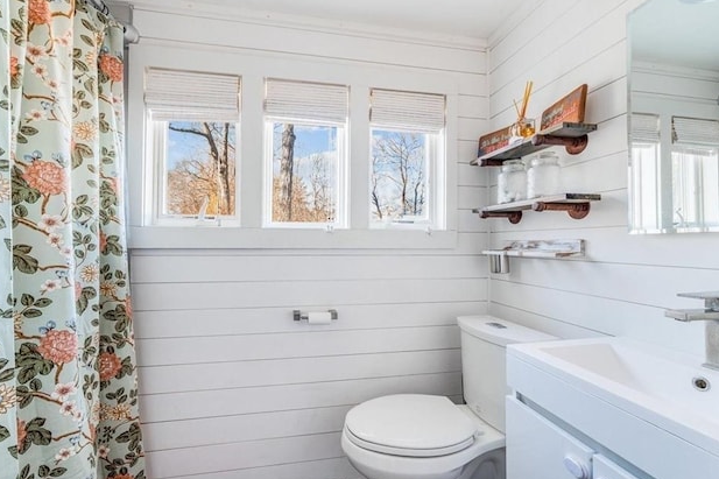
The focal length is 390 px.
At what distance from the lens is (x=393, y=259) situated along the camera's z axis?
1.89 m

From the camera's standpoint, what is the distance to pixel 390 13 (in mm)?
1773

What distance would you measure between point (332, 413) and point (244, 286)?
716 millimetres

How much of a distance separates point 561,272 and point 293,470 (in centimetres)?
144

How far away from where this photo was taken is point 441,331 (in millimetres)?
1942

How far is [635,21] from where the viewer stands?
121 cm

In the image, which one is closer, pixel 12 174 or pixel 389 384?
pixel 12 174

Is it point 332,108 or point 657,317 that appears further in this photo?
point 332,108

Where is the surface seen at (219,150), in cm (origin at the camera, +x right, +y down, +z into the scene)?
(-65, -41, 183)

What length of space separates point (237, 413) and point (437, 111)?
1695 mm

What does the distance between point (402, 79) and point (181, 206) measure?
1.20 m

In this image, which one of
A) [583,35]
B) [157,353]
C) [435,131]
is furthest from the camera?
[435,131]

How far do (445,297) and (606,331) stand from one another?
746 mm

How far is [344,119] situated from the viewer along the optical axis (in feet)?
6.14

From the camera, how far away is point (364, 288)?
1.86 meters

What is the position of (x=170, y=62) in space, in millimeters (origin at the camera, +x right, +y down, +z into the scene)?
(-808, -758, 1687)

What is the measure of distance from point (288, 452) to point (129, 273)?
41.4 inches

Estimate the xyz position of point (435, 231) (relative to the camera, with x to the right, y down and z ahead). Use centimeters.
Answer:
(37, -4, 192)

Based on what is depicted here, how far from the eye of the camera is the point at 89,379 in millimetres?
1332

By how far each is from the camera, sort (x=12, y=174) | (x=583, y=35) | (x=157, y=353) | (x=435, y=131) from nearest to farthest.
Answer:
(x=12, y=174) → (x=583, y=35) → (x=157, y=353) → (x=435, y=131)

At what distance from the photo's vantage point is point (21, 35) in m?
1.03

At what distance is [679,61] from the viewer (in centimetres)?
111
